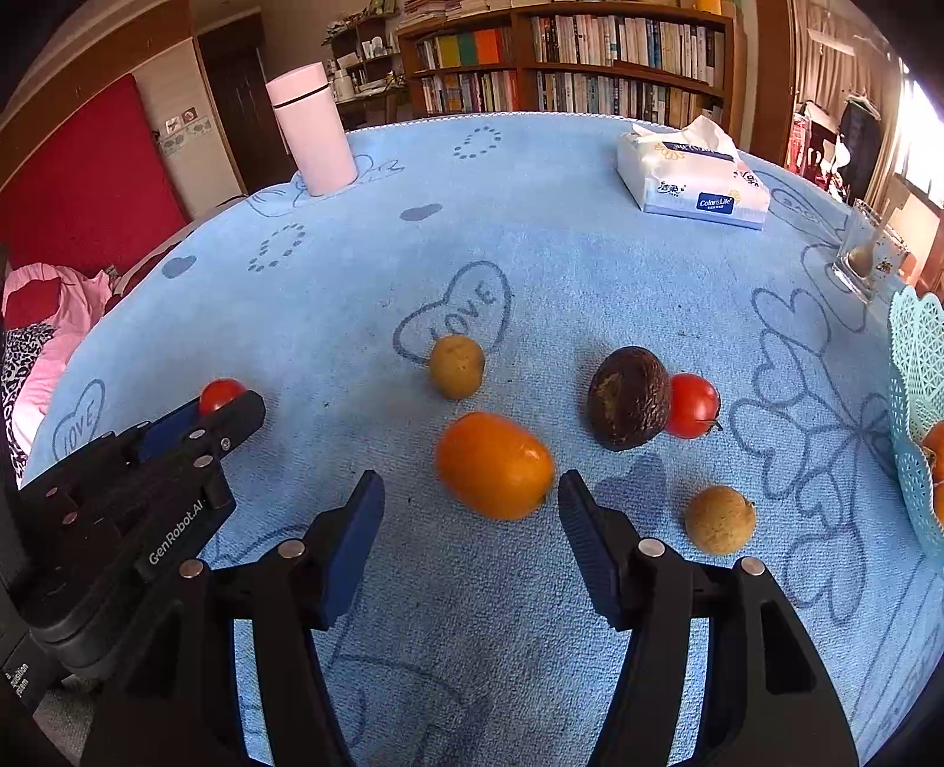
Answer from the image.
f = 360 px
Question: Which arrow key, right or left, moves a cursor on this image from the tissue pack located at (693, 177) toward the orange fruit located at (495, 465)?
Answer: left

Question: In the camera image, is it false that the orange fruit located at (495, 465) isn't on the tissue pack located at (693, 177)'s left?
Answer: yes

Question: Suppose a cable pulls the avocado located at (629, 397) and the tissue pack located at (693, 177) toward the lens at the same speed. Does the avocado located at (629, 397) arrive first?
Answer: yes

